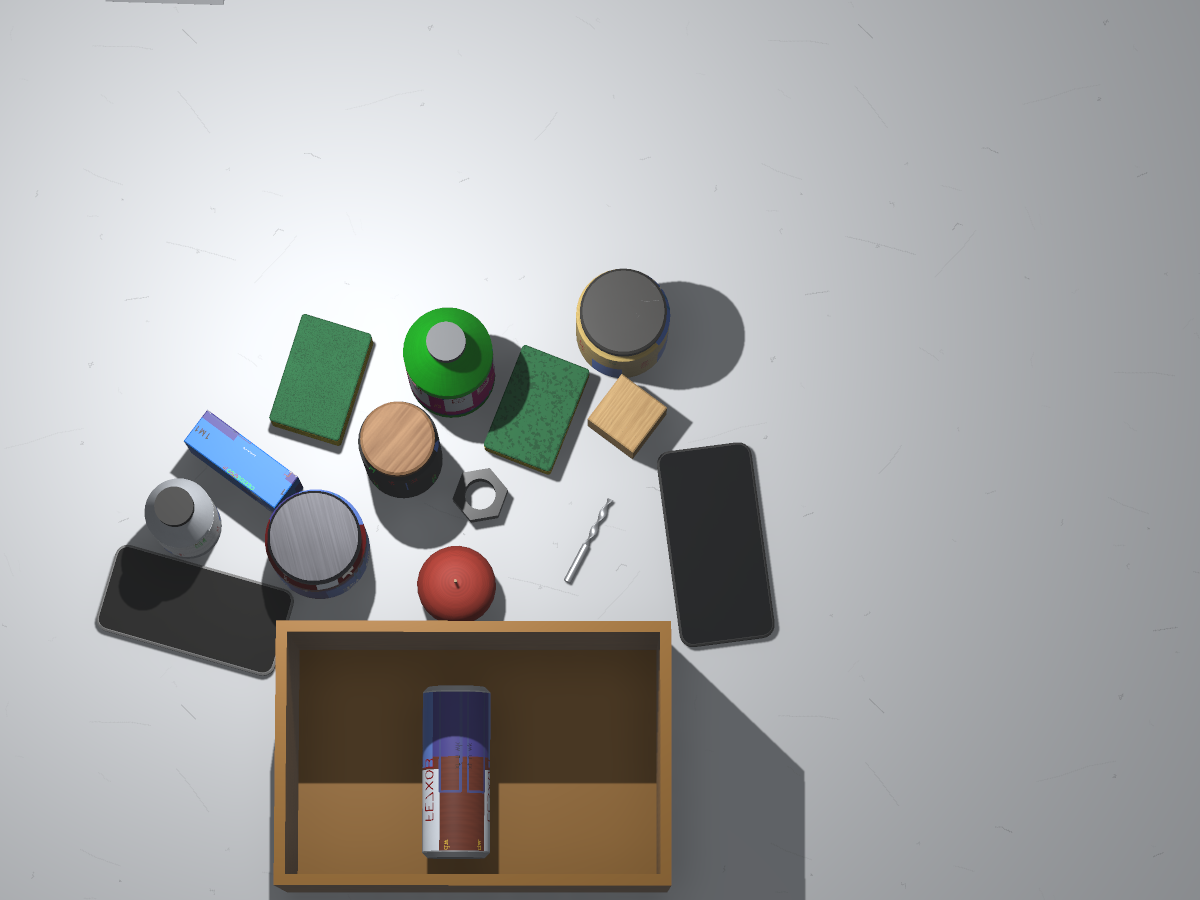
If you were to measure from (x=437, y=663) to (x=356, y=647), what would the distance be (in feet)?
0.224

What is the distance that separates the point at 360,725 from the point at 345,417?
0.801ft

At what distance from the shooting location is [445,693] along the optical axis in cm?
368.6

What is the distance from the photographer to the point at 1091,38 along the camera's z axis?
381.0 centimetres

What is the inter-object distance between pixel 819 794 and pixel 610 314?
419 mm

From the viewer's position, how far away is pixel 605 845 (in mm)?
3724

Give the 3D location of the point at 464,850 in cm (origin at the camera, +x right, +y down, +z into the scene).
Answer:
(-10.6, 31.2, 367.1)

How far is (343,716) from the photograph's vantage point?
3.735 meters

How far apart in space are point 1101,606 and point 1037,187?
13.46 inches

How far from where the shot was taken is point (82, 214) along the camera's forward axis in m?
3.787

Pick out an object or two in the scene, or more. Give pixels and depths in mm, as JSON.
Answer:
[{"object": "can", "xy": [456, 772], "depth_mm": 3677}]

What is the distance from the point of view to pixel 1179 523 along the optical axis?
3.761 meters

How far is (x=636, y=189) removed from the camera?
12.443ft

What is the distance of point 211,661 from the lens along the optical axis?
374.0 cm

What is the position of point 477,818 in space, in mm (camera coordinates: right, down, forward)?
(-96, 288, 3679)
